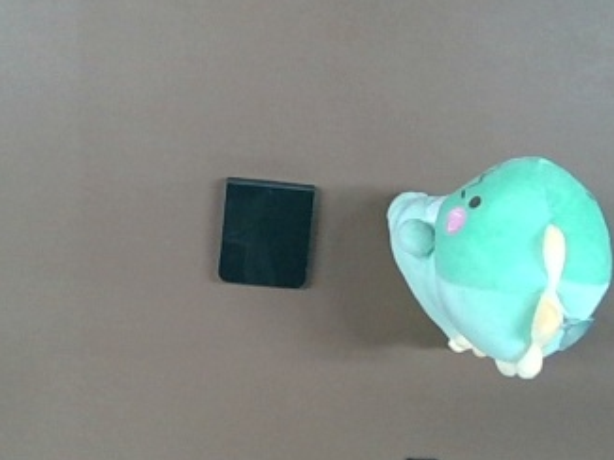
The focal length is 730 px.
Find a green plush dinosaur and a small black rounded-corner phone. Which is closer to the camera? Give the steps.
Green plush dinosaur: at (505, 255), depth ≈ 42.1 cm
Small black rounded-corner phone: at (266, 230), depth ≈ 59.7 cm
Comparison: 42.1 < 59.7
Closer: green plush dinosaur
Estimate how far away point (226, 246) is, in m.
0.600
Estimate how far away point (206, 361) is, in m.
0.614
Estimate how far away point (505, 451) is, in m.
0.617
